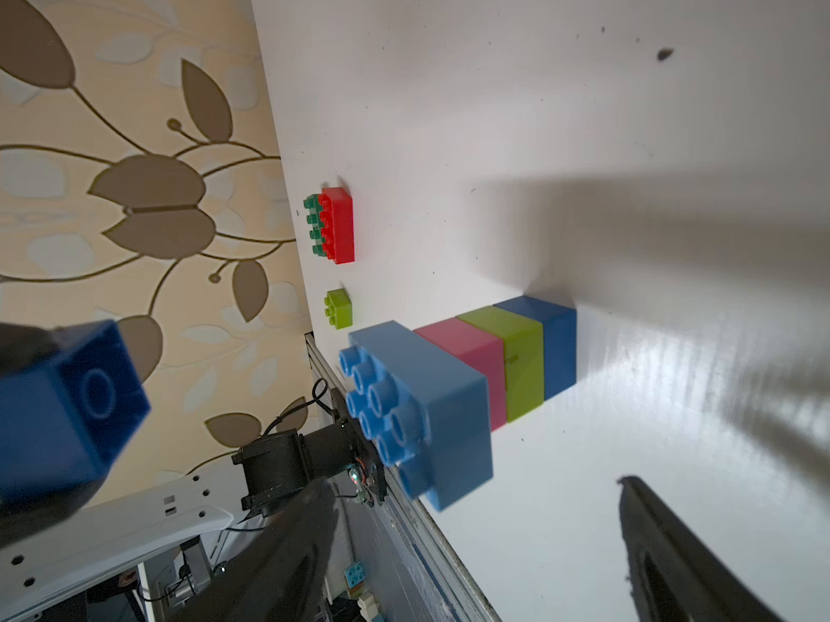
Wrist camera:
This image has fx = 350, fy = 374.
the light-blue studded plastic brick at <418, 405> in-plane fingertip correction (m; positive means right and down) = -0.013, -0.027
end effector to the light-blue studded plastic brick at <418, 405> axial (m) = 0.007
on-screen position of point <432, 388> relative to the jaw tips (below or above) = above
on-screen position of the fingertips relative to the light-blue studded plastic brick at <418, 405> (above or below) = below
